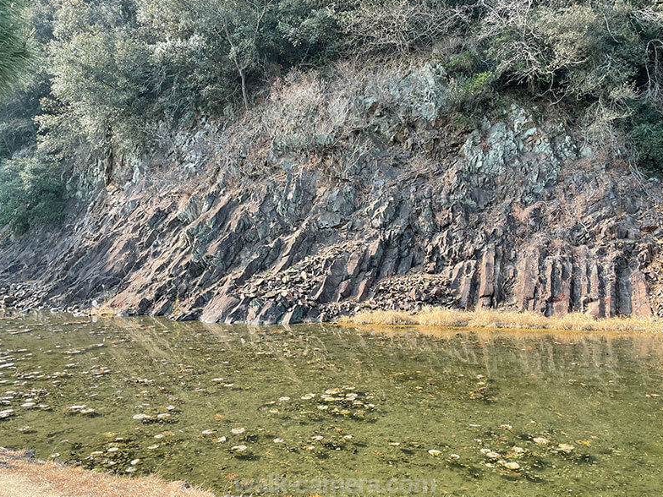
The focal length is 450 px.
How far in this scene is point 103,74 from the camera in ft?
82.9

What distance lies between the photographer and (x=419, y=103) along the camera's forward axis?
2016cm

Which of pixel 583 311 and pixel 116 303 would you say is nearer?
pixel 583 311

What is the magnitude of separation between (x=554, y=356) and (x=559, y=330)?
363 cm

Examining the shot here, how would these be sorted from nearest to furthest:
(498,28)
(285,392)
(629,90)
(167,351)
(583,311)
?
1. (285,392)
2. (167,351)
3. (583,311)
4. (629,90)
5. (498,28)

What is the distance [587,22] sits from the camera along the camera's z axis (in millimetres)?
17180

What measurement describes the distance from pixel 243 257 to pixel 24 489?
14.7 m

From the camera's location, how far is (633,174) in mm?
16645

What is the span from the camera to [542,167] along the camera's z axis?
17.7m

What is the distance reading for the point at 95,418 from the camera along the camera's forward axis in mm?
6534

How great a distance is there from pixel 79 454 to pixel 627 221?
673 inches

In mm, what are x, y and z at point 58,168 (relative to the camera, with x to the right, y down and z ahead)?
(-18405, -5392, 30397)

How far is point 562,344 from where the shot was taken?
36.5ft

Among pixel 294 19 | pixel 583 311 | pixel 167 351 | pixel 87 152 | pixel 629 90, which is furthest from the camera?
pixel 87 152

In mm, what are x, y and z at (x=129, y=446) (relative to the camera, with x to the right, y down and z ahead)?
(-2483, 2442, 5533)

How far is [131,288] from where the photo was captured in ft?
63.6

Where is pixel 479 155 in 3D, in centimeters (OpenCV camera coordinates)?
(612, -384, 1857)

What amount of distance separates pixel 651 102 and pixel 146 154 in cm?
2486

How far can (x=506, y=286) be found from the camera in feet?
49.6

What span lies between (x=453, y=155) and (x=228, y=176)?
10397 millimetres

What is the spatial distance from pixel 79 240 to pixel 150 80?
399 inches

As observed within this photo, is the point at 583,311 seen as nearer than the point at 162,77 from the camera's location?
Yes

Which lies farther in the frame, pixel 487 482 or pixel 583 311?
pixel 583 311
